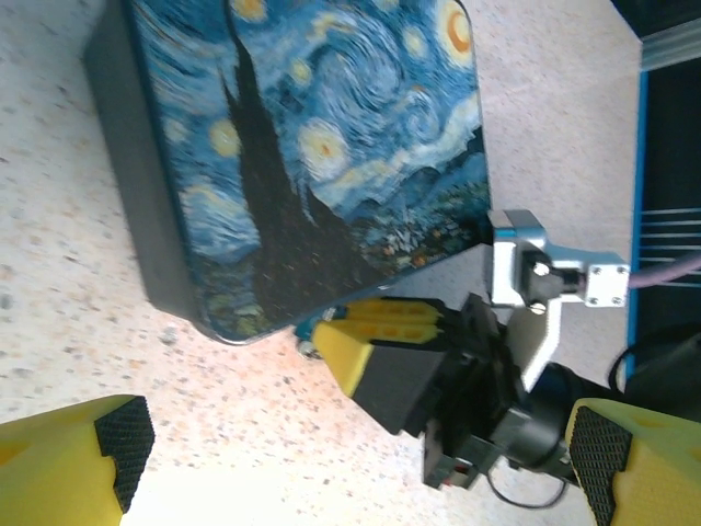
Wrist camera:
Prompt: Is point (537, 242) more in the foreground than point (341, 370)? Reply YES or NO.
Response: YES

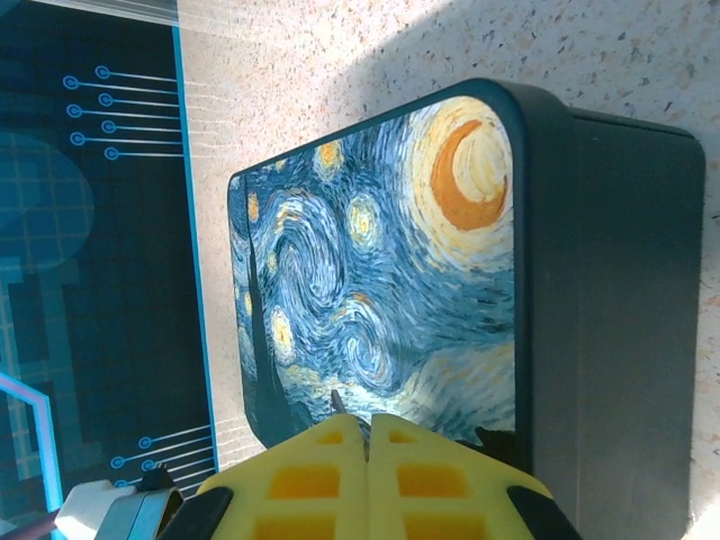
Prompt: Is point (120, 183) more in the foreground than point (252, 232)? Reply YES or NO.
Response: NO

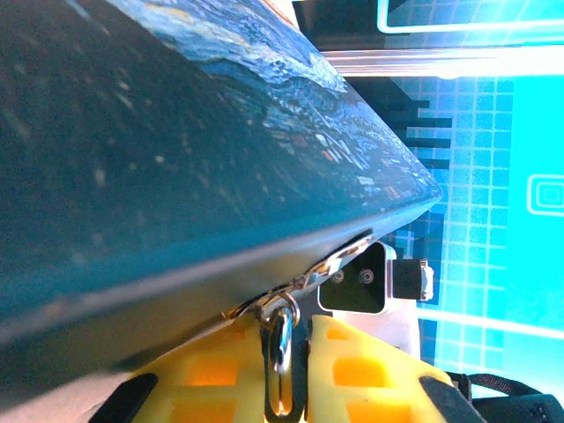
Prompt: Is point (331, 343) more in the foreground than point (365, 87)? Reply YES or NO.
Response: YES

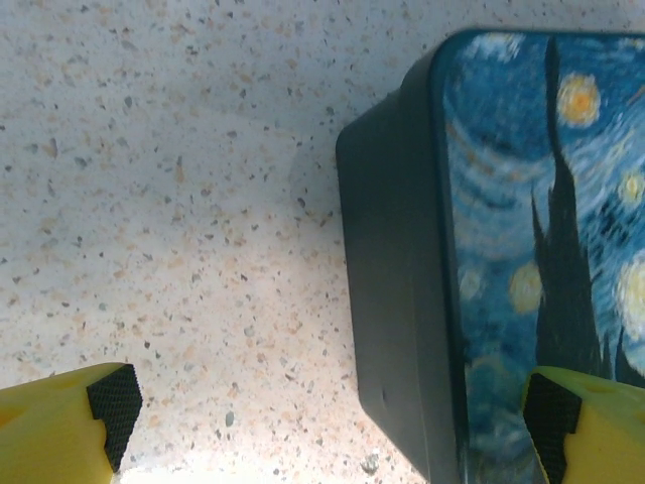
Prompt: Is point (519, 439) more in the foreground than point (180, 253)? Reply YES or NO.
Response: YES

